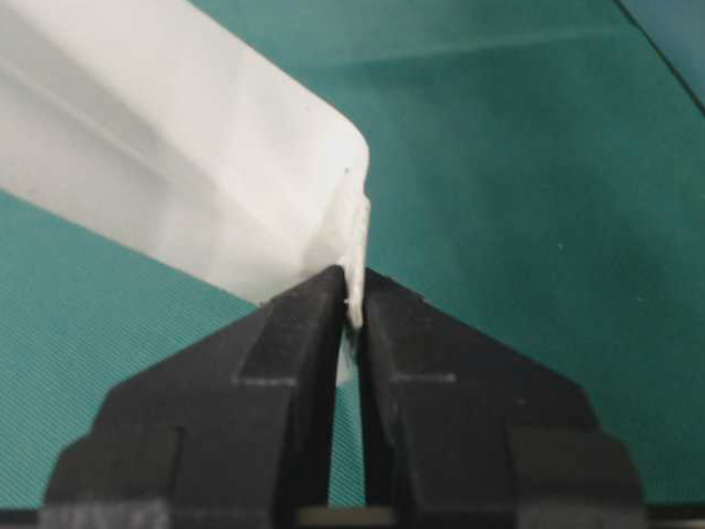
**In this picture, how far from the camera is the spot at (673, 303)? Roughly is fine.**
Approx. 268 millimetres

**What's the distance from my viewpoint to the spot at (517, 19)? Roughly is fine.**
Approx. 376 millimetres

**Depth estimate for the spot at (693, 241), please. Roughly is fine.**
Approx. 288 millimetres

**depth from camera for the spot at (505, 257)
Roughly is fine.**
Approx. 278 millimetres

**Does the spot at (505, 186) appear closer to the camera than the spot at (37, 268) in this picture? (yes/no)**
No

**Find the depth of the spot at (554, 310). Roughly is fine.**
Approx. 263 millimetres

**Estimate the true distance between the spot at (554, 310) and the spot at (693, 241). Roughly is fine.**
Approx. 72 millimetres

